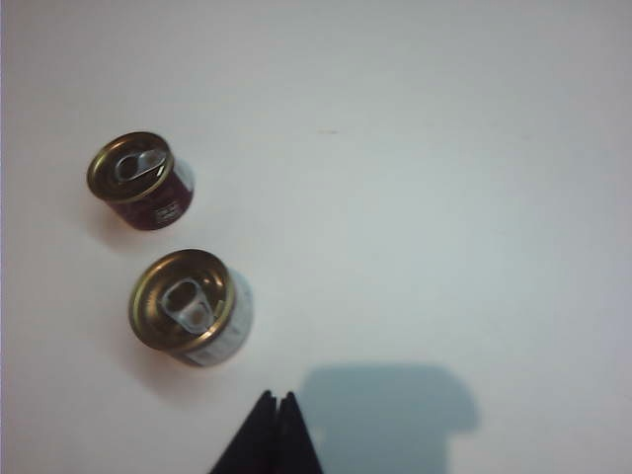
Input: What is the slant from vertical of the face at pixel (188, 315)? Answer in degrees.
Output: 86
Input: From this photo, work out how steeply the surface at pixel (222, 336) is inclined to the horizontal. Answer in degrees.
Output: 90
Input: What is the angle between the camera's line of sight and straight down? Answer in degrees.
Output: 31
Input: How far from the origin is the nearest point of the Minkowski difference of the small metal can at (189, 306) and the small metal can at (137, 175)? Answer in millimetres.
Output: 48
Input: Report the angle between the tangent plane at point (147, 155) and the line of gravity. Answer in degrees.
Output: 90
